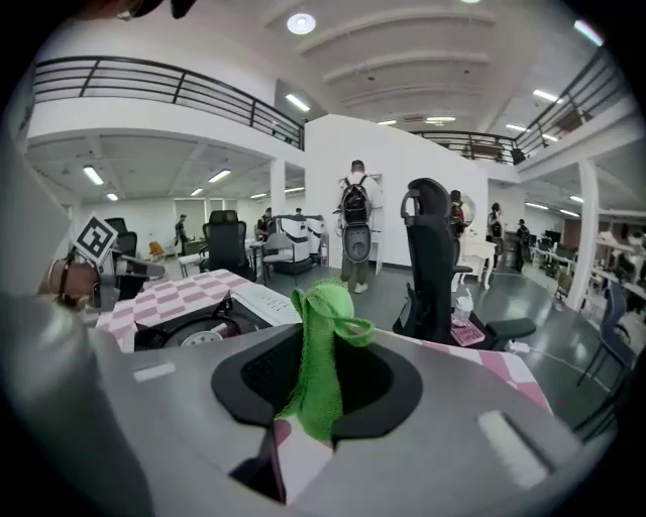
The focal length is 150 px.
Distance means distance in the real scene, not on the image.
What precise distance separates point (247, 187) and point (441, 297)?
5.995 m

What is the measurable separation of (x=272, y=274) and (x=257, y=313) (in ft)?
8.423

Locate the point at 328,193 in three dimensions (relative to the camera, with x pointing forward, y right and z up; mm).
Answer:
(3358, 149, 1354)

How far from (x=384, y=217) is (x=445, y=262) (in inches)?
106.86

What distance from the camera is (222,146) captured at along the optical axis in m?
2.421

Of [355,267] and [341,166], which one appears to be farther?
[341,166]

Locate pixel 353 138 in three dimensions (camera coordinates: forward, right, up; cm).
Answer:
(282.0, 69.0, 246.8)

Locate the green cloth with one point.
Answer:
(316,348)

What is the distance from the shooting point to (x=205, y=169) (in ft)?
10.562

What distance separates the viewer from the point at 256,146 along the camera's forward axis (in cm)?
247.0

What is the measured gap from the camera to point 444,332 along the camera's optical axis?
1.438ft

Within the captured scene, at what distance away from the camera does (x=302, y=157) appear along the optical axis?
3554mm

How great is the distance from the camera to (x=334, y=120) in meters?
2.936

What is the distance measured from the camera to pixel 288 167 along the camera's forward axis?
3471 millimetres

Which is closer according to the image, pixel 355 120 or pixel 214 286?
pixel 214 286

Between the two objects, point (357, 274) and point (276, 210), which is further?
point (276, 210)

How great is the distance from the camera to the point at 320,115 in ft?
15.583

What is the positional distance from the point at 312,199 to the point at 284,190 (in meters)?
0.756
